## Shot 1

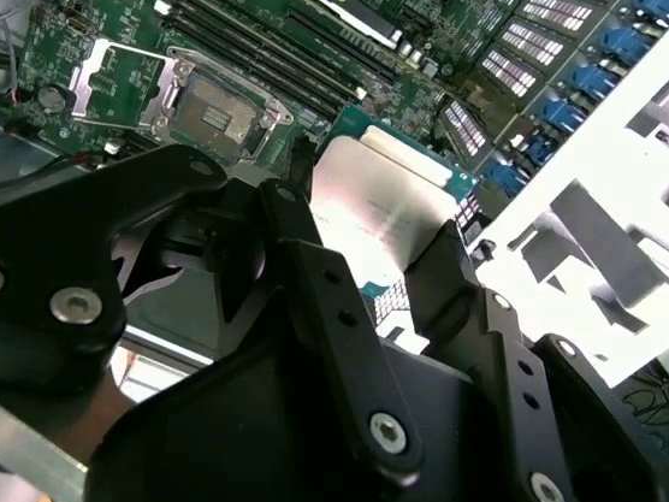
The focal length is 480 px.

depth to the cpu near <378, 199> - 148 millimeters
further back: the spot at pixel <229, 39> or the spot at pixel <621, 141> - the spot at pixel <621, 141>
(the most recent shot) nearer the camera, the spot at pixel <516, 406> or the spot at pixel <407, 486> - the spot at pixel <407, 486>
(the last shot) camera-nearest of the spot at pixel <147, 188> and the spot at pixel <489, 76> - the spot at pixel <147, 188>
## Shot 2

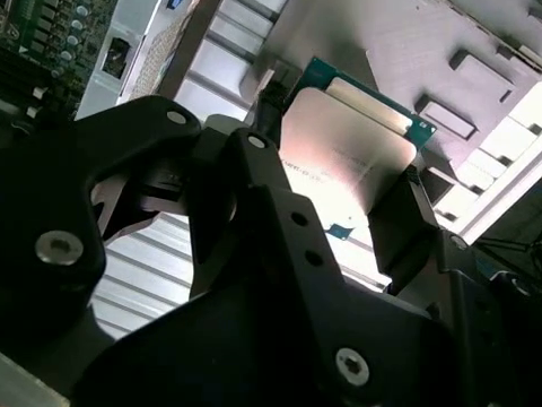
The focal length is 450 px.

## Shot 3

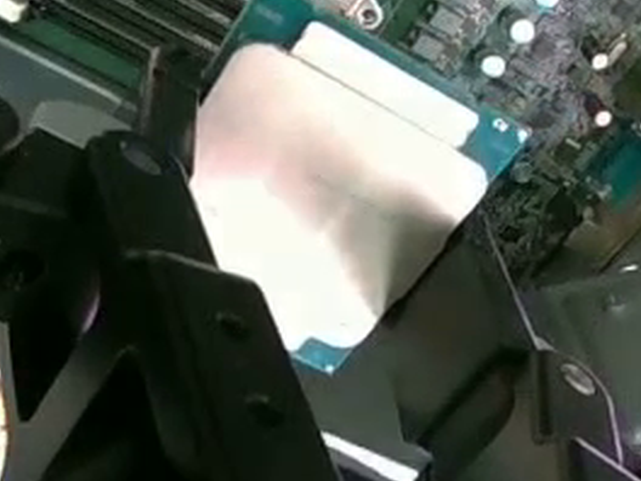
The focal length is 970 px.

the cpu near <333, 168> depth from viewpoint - 147 millimeters
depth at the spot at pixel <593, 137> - 346 millimeters
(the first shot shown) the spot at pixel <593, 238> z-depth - 367 millimeters
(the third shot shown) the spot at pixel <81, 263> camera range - 108 millimeters
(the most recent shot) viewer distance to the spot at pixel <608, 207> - 329 millimeters
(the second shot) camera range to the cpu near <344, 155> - 151 millimeters
